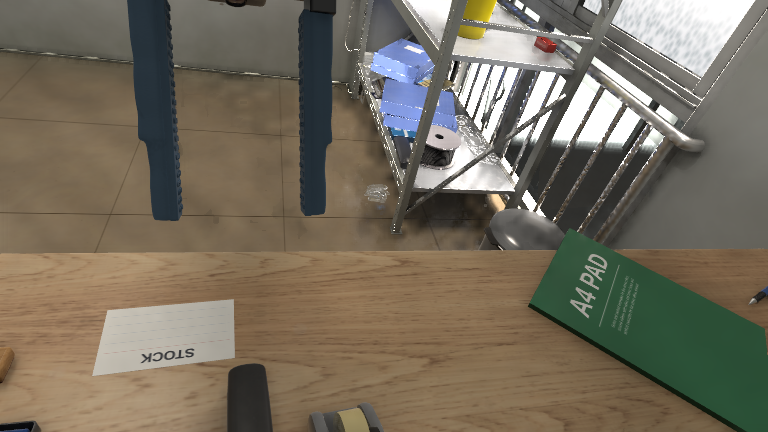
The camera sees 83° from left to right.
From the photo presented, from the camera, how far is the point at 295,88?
8.329ft

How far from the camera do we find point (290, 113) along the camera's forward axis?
2.309 metres

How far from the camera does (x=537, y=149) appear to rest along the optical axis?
5.283 ft

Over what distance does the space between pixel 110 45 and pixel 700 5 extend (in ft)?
8.533

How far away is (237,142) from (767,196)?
6.185ft

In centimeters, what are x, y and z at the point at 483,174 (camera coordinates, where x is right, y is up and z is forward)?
(41.2, 17.2, 179.4)

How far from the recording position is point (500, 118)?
2008 millimetres

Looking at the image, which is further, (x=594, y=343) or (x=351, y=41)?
(x=351, y=41)

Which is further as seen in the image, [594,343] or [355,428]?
[594,343]

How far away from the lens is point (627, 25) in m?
1.420

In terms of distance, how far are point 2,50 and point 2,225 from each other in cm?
138.5

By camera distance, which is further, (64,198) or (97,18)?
(97,18)

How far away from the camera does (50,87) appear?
2061 mm

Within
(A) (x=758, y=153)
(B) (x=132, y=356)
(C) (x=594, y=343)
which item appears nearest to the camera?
(B) (x=132, y=356)

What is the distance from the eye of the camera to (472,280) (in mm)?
599

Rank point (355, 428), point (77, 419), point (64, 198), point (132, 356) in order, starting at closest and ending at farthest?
point (355, 428)
point (77, 419)
point (132, 356)
point (64, 198)

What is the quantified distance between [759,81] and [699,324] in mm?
740

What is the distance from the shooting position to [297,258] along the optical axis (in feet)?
1.865

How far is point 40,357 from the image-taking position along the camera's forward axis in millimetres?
412

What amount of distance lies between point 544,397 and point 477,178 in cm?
134.2

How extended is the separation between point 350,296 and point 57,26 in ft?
8.383

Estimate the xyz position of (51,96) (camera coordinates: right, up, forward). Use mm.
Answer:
(-1540, 553, 2007)

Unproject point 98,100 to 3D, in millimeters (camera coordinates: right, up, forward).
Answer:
(-1354, 548, 2056)
